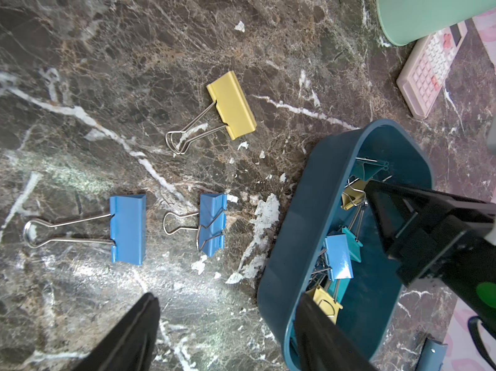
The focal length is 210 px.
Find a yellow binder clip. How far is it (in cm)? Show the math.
Pixel: (225, 91)
Opposite edges: (165, 134), (245, 99)
Size in the image = sqrt((245 - 165)**2 + (134 - 99)**2) = 87 px
True size ~ 7.4 cm
Depth = focal length * true size / size in the image = 210 * 7.4 / 87 = 17.9 cm
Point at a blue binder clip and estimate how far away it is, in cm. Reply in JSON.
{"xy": [127, 206], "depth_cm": 16.1}
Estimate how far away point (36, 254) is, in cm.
15.2
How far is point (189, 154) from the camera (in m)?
0.189
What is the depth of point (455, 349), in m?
0.550
